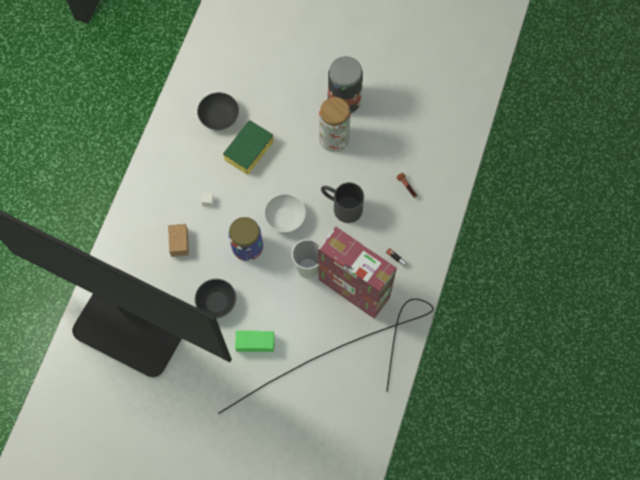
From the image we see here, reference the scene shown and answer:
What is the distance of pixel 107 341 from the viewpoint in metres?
2.024

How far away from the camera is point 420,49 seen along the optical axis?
2277 millimetres

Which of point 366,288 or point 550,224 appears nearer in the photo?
point 366,288

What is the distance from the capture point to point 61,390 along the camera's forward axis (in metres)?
1.999

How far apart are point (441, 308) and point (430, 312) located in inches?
33.13

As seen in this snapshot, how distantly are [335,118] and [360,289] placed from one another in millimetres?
383

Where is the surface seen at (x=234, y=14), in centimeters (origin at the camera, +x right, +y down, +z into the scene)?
(-20.6, -54.3, 231.2)

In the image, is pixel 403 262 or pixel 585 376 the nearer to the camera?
pixel 403 262

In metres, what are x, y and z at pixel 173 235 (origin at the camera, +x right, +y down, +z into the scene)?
(-0.317, -0.010, 2.080)

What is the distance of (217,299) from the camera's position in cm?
206.2

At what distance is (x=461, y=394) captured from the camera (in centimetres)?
279.2

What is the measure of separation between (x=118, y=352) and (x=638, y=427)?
5.114ft

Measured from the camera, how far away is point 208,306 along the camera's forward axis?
2.056m

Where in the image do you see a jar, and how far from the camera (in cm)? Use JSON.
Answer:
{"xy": [334, 124], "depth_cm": 205.6}

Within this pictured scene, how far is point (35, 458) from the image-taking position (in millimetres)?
1951

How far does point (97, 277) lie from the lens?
5.697 ft

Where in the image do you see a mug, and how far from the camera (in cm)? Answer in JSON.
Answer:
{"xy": [346, 201], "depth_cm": 213.9}

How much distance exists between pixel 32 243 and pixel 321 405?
66.9 centimetres

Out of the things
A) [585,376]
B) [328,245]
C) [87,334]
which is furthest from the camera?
[585,376]
